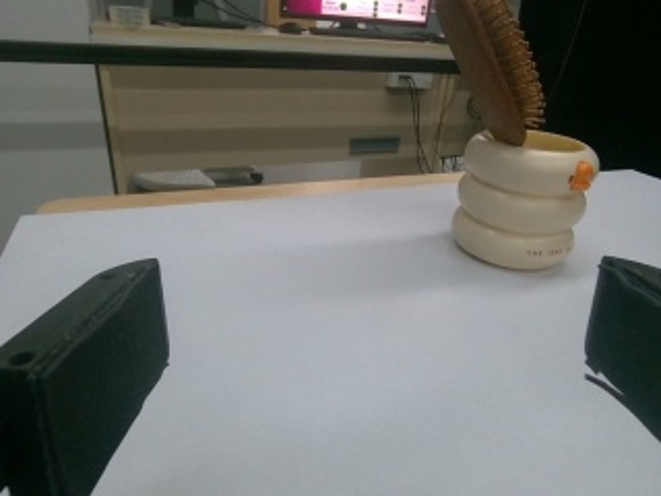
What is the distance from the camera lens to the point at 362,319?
29.8cm

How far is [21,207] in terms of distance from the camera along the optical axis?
1310 millimetres

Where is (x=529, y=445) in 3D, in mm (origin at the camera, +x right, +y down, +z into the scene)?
(96, 95, 214)

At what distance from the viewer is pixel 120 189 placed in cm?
140.8

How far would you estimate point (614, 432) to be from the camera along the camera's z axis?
0.23 metres

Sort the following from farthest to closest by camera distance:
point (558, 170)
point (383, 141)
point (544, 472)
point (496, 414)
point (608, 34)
point (383, 141) > point (608, 34) > point (558, 170) > point (496, 414) > point (544, 472)

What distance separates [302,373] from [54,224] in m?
0.28

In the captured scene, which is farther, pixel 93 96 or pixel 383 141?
pixel 383 141

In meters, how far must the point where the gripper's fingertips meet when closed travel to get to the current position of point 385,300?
0.21

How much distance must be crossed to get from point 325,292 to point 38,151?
50.68 inches

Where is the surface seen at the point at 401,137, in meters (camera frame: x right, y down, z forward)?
(0.275, -0.427, 1.738)

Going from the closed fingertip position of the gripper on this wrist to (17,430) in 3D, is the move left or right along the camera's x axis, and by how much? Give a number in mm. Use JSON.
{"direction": "left", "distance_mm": 50}

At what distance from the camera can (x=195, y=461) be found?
0.19m

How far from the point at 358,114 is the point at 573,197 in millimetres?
1353

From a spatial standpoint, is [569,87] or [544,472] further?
[569,87]

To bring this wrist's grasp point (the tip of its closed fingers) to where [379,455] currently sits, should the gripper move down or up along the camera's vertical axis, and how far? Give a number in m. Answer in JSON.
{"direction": "down", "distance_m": 0.087}

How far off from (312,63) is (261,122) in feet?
1.33

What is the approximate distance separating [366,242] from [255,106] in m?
1.20

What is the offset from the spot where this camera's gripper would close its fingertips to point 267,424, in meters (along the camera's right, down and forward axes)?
(-0.039, 0.077, 0.101)

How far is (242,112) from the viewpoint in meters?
1.47

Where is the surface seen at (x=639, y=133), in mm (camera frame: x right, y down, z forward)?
(993, -369, 1437)

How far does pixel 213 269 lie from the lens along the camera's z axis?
34.0 centimetres

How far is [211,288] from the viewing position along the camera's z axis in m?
0.32

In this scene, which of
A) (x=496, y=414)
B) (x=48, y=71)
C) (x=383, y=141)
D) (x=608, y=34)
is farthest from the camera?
(x=383, y=141)

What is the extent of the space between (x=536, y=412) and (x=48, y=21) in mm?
1403

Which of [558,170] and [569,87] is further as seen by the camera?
[569,87]

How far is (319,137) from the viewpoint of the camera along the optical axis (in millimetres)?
1612
